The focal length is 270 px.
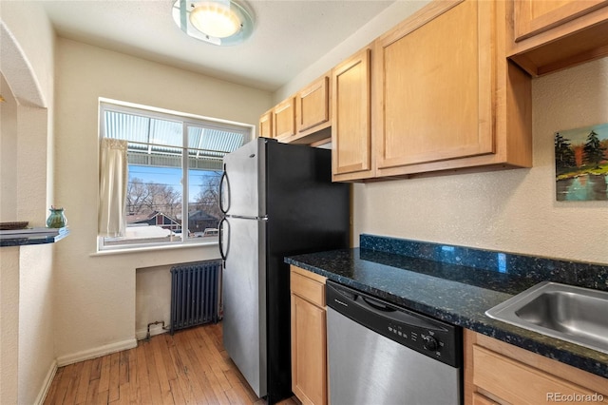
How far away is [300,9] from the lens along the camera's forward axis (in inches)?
74.9

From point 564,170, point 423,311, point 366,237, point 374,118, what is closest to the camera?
point 423,311

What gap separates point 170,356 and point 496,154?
108 inches

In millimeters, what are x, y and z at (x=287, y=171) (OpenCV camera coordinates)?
(-113, -210, 1806)

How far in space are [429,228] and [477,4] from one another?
1.12 m

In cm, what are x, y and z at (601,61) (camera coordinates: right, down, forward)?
(117, -55, 104)

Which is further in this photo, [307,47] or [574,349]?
[307,47]

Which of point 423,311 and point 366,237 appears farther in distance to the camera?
point 366,237

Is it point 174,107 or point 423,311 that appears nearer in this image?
point 423,311

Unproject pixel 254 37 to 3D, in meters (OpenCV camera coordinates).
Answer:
(-0.41, -1.36, 2.20)

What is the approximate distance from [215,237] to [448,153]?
2544mm

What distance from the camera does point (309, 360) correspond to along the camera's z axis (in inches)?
61.1

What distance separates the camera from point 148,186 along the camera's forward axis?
2.71 m

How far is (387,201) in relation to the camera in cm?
190

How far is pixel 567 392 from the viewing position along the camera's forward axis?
651mm

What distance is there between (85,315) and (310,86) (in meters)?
2.69

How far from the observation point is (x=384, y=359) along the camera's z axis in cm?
108

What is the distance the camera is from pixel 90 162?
7.59 feet

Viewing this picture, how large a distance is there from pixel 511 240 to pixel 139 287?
3.02 m

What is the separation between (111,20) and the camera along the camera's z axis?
200cm

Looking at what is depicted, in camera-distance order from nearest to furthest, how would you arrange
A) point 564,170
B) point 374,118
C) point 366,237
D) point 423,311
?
point 423,311
point 564,170
point 374,118
point 366,237

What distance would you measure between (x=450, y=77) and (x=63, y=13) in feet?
8.67

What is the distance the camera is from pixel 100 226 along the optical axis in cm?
238
